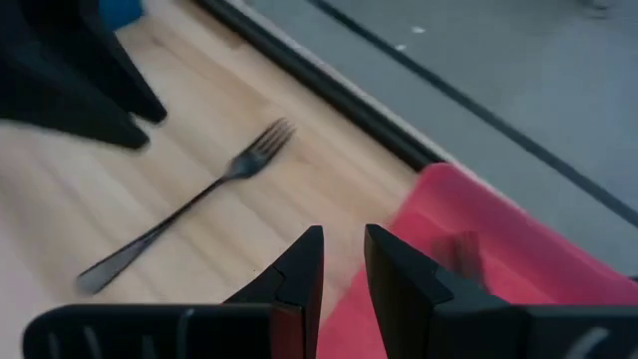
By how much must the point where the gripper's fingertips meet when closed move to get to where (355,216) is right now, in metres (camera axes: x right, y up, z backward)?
(0.023, -0.012, -0.173)

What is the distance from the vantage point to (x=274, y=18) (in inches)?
59.89

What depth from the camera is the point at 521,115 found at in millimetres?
1431

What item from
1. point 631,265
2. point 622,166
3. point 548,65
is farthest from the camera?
point 548,65

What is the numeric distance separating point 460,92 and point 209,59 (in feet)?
4.50

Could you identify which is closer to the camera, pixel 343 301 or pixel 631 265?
pixel 343 301

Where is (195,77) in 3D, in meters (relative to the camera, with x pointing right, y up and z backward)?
(-0.124, 0.108, -0.329)

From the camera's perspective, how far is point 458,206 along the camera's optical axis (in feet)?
0.89

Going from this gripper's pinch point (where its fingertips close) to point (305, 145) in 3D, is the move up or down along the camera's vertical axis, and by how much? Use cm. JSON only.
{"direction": "up", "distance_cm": 5.4}

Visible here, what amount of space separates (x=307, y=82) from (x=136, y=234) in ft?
0.69

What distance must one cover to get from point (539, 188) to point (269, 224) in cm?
136.3

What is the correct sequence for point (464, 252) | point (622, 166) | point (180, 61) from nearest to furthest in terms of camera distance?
point (464, 252) < point (180, 61) < point (622, 166)

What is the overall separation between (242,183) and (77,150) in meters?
0.15

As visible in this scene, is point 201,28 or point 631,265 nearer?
point 201,28

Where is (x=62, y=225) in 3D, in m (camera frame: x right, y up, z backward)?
(-0.202, -0.034, -0.254)

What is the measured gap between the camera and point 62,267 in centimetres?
24.1

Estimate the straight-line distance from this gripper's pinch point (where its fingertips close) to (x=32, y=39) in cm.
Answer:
13.7

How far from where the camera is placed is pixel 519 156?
1334 mm

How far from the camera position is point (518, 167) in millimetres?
1308

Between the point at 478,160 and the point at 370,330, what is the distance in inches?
48.69

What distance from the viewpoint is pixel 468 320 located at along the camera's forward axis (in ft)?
0.17

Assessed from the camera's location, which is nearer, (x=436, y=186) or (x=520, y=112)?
(x=436, y=186)

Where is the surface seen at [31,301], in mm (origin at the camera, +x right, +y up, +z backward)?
(-205, -85, -229)

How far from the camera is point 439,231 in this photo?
0.922ft

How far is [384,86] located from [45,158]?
1315 mm

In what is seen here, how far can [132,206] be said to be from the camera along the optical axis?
26.6cm

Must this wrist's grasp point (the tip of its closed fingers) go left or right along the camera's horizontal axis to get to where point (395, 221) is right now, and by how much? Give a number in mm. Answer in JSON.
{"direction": "right", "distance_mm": 56}
